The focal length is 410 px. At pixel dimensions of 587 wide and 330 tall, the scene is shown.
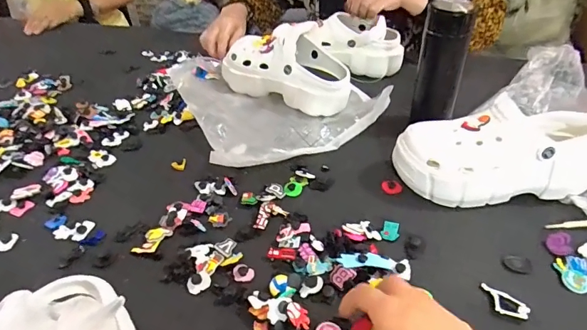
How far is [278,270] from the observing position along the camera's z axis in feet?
1.49

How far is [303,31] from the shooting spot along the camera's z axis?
711mm

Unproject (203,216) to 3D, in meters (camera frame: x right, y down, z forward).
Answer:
(-0.114, 0.065, 0.521)

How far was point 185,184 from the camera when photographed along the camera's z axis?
22.58 inches

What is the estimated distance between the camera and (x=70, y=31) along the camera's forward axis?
112.5 centimetres

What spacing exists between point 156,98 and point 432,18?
493 mm

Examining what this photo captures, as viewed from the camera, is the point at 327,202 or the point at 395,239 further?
the point at 327,202

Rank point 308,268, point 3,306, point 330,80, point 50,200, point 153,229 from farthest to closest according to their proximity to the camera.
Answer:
1. point 330,80
2. point 50,200
3. point 153,229
4. point 308,268
5. point 3,306

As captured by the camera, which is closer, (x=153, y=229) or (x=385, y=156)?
(x=153, y=229)

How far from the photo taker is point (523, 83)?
2.348ft

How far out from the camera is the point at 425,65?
0.60 meters

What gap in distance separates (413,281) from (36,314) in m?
0.35

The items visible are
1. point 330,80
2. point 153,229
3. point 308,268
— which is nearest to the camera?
point 308,268

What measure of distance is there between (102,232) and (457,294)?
413mm

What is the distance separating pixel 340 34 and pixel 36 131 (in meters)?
0.55

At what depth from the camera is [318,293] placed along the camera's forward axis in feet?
1.40

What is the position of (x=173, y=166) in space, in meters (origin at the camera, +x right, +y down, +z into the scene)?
(-0.176, 0.002, 0.603)

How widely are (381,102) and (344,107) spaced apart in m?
0.08

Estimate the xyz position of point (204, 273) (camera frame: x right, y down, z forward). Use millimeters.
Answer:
(-97, 118, 447)

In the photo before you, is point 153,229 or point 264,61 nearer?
point 153,229

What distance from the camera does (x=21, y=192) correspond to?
0.56 metres

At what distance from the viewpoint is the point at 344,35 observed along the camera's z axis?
0.78 metres

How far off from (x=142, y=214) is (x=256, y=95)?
1.044ft
